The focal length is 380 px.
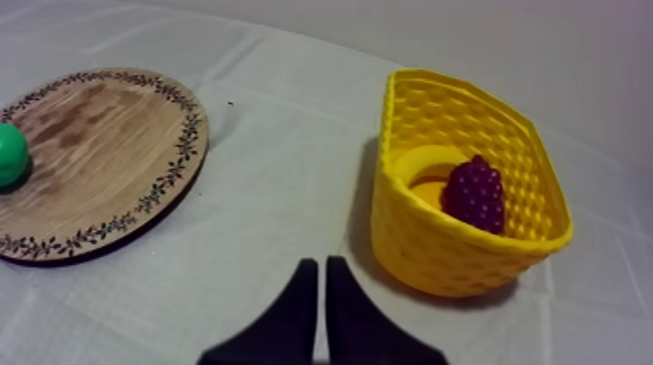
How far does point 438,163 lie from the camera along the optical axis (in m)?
0.399

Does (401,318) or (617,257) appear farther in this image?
(617,257)

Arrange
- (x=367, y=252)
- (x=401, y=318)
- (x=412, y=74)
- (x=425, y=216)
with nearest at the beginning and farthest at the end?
(x=425, y=216) → (x=401, y=318) → (x=367, y=252) → (x=412, y=74)

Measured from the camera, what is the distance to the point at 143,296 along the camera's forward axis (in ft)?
0.838

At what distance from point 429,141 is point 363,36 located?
28.0cm

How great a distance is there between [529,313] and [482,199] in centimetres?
12.4

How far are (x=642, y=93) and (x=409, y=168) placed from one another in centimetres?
56.1

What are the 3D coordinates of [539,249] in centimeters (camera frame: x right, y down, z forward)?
(14.7, 4.8, 24.3)

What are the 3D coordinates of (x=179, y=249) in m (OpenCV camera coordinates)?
(-0.131, 0.055, 0.292)

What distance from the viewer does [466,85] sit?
0.393m

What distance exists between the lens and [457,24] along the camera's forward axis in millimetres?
568

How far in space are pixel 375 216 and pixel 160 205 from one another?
18.4cm

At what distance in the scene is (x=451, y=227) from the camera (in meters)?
0.239

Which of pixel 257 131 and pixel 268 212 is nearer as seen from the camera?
pixel 268 212

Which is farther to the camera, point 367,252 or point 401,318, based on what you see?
point 367,252

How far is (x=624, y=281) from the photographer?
14.91 inches

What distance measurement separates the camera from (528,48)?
0.559 meters

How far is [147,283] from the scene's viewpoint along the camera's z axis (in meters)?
0.263

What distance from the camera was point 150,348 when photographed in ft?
0.752

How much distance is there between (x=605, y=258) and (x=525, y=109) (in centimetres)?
32.7

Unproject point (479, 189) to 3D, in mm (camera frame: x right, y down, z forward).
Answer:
(142, 6, 359)

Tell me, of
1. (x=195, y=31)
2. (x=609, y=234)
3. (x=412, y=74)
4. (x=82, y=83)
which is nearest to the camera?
(x=412, y=74)

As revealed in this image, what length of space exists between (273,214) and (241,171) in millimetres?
62
